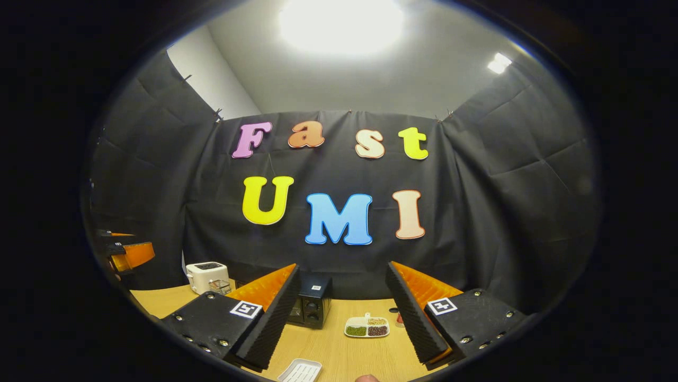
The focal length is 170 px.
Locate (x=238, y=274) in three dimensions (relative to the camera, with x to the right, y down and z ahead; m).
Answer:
(-0.585, 0.520, 0.739)

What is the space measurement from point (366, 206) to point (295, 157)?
1.699 ft

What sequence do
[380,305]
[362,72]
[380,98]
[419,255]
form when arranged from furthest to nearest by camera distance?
1. [380,98]
2. [362,72]
3. [419,255]
4. [380,305]

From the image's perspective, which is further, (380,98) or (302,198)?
(380,98)

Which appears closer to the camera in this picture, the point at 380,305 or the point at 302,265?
the point at 380,305

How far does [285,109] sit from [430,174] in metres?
2.447

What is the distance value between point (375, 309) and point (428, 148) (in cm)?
110.7

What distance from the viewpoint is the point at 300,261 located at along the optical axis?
0.773 meters

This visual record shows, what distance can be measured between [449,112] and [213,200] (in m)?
1.939

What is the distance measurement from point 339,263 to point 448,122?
4.512 ft

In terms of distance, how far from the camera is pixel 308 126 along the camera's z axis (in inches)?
41.85

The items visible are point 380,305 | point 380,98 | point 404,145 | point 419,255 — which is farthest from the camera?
point 380,98

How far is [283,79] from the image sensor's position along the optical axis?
1783 millimetres

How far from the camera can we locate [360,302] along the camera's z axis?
0.641 m

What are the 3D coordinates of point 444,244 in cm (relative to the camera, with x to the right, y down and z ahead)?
(55.8, 31.1, 76.3)

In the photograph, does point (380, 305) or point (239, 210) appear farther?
point (239, 210)

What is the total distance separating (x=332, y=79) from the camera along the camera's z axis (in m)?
1.795

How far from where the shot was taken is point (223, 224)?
0.816m

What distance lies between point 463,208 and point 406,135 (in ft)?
2.165

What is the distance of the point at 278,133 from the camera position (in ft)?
3.443

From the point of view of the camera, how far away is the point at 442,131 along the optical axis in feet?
3.568

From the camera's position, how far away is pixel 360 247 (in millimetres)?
792

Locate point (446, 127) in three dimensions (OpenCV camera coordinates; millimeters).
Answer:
(840, -596, 1066)
